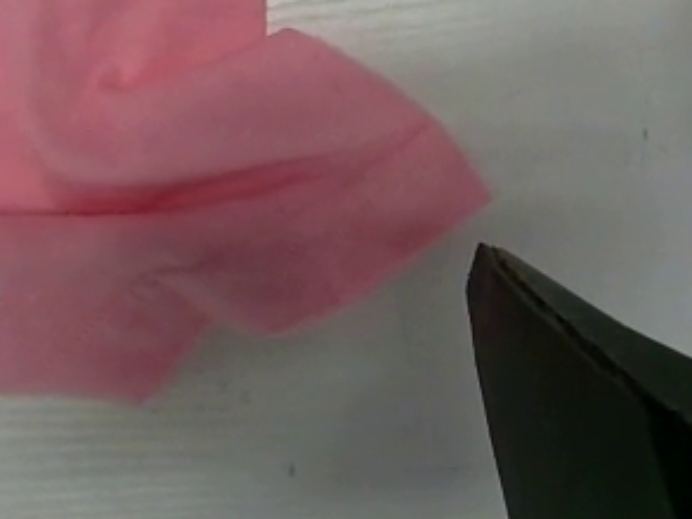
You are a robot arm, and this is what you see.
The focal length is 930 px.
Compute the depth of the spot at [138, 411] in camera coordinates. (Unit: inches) 9.2
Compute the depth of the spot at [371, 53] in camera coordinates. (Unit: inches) 8.5
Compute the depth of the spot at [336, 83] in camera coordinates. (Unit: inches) 8.4
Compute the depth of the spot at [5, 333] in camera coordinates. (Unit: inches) 8.8
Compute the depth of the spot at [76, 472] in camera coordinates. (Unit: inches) 9.3
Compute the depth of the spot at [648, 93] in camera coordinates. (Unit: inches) 8.7
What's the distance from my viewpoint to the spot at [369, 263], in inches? 8.8
